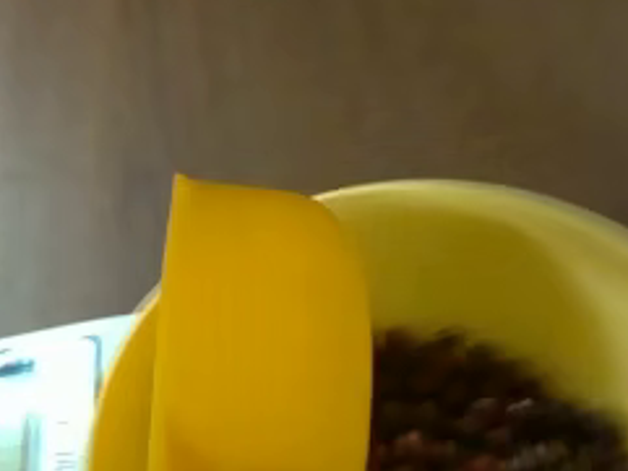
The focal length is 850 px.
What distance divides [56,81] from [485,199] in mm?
225

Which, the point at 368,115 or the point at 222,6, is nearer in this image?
the point at 368,115

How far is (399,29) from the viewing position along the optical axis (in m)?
0.352

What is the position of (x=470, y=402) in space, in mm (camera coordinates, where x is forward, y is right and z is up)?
(192, 33, -36)

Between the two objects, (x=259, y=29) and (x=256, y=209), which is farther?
(x=259, y=29)

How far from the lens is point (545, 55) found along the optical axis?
33.8 cm

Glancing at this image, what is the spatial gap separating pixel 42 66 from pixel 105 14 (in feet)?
0.132

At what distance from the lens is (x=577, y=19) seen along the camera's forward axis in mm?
349

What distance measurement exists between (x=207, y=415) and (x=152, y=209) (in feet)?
0.641

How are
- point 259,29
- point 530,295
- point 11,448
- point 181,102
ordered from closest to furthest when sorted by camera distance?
1. point 530,295
2. point 11,448
3. point 181,102
4. point 259,29

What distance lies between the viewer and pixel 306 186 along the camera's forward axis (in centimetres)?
30.2

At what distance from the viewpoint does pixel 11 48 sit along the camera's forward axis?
1.187 feet

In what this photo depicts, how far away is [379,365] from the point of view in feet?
0.663

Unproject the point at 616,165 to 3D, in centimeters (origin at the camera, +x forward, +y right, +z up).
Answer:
(30.2, 9.8, 2.3)

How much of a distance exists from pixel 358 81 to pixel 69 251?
129 mm

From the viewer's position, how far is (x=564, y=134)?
312 mm

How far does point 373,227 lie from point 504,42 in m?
0.182

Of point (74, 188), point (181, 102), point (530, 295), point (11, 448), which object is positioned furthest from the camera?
point (181, 102)

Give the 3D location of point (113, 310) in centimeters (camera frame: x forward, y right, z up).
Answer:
(27.1, -6.6, -2.5)

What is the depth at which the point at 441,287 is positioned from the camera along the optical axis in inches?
7.79

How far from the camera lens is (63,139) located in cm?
32.4

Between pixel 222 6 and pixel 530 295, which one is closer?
pixel 530 295

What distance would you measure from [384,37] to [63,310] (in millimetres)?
170
